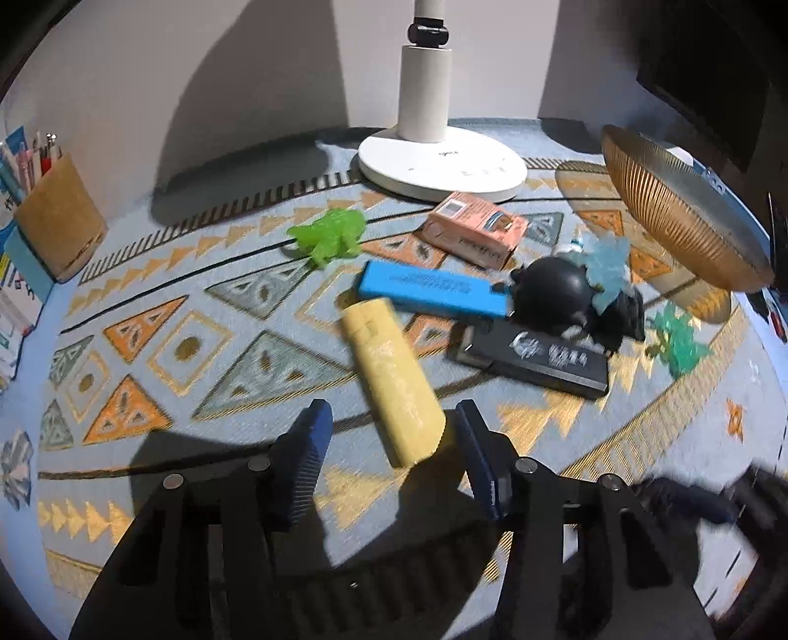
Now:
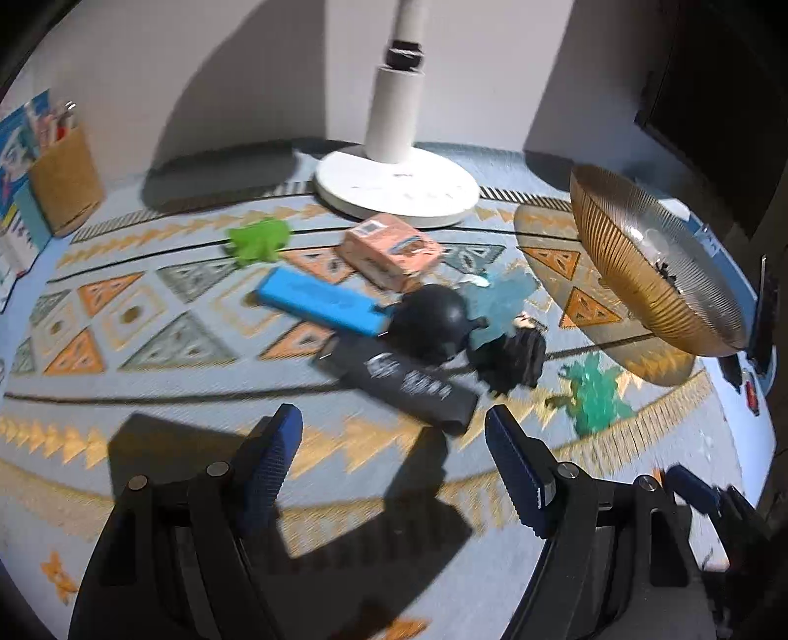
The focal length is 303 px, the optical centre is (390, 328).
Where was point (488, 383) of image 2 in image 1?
[602, 345]
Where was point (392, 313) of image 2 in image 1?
[511, 291]
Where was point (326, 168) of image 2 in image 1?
[368, 154]
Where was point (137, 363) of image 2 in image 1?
[215, 405]
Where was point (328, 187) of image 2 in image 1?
[383, 172]
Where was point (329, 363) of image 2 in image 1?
[469, 354]
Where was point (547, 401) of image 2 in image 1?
[646, 353]
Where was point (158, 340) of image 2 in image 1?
[238, 372]
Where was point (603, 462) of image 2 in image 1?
[694, 398]
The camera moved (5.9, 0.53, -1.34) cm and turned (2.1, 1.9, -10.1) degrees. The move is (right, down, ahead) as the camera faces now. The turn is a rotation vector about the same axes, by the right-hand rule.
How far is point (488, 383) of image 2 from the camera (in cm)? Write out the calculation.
Match in image 1: (602, 345)
Lens distortion: too large to triangulate
Depth by eye ≈ 16.1 cm
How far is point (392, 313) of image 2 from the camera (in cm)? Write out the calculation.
Match in image 1: (511, 291)
Lens distortion: too large to triangulate
Depth by eye ≈ 16.5 cm
